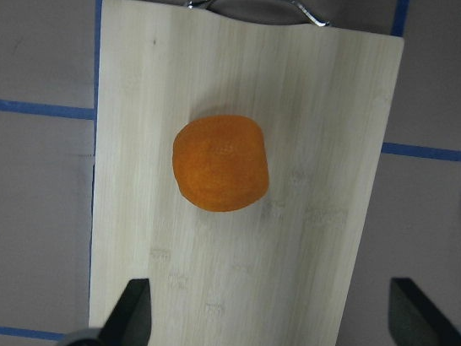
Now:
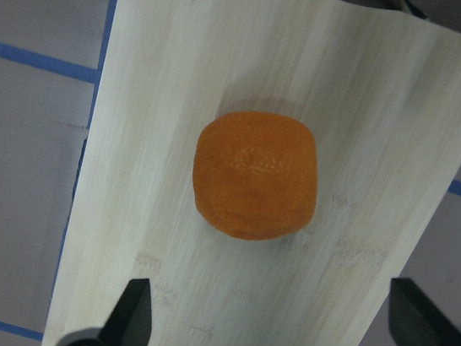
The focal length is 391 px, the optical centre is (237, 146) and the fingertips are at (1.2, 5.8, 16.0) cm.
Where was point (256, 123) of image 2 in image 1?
[211, 123]
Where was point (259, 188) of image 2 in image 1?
[219, 166]
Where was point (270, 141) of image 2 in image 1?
[222, 133]
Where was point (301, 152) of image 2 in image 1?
[245, 136]
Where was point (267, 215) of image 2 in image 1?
[229, 186]
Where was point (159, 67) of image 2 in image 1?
[138, 97]
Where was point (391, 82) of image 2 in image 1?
[313, 76]
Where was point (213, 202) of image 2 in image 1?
[189, 183]
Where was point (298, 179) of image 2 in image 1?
[246, 155]
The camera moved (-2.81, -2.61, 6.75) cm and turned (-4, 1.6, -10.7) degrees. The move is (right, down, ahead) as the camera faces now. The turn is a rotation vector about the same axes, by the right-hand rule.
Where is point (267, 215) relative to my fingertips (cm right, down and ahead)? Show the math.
Match in image 1: (229, 186)
Lens distortion: small
With the camera's turn undone = (229, 186) rotated by (4, -1.6, 10.7) degrees = (213, 156)
Shift in y = 156 - 215 = -59 px
Pixels from centre = 156 - 146 = 10 px
Depth = (focal length × move down - pixels from centre × move ahead) / shift = (391 × (-2.61) - 10 × 6.75) / (-59) = (-1020.51 - 67.5) / (-59) = -1088.01 / (-59) = 18.4 cm
Right of the camera = (x - centre x) × depth / focal length = (267 - 237) × 18.4 / 391 = 1.4 cm
Down from the camera = (y - centre y) × depth / focal length = (215 - 146) × 18.4 / 391 = 3.2 cm
From the fingertips = (right, down, depth) - fingertips = (1.4, 3.2, 18.4) - (1.2, 5.8, 16.0) = (0.2, -2.6, 2.4) cm
Would the fingertips close on that exact spot? no
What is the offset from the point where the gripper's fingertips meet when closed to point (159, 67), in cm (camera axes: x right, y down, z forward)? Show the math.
Match in image 1: (138, 97)
Lens distortion: small
With the camera's turn undone = (138, 97) rotated by (4, -1.6, 10.7) degrees = (139, 50)
Shift in x = 139 - 159 = -20 px
Pixels from centre = 139 - 237 = -98 px
Depth = (focal length × move right - pixels from centre × move ahead) / shift = (391 × (-2.81) - (-98) × 6.75) / (-20) = (-1098.71 - (-661.5)) / (-20) = -437.21 / (-20) = 21.9 cm
Right of the camera = (x - centre x) × depth / focal length = (159 - 237) × 21.9 / 391 = -4.4 cm
Down from the camera = (y - centre y) × depth / focal length = (67 - 146) × 21.9 / 391 = -4.4 cm
From the fingertips = (right, down, depth) - fingertips = (-4.4, -4.4, 21.9) - (1.2, 5.8, 16.0) = (-5.6, -10.2, 5.9) cm
Would the fingertips close on that exact spot? no
